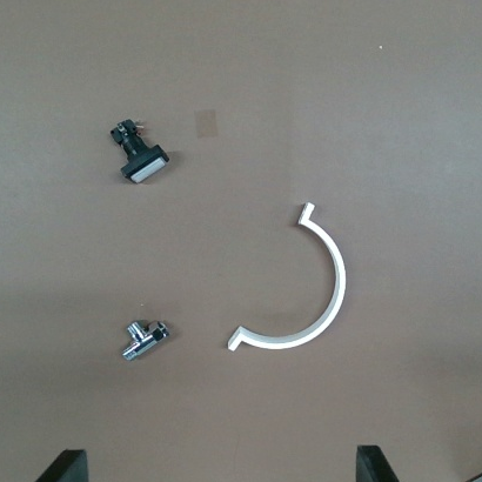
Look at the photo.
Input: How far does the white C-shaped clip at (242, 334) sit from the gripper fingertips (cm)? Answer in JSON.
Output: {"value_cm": 37.6}
